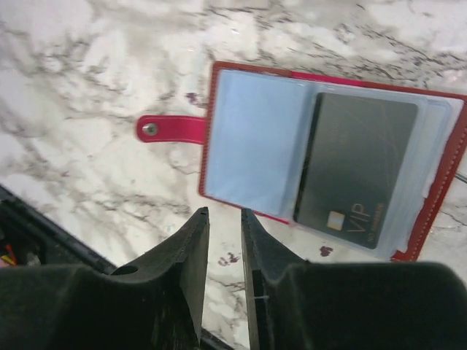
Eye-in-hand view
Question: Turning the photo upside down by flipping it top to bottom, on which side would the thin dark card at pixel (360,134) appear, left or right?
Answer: Right.

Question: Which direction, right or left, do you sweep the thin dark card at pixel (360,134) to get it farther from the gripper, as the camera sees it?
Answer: Right.

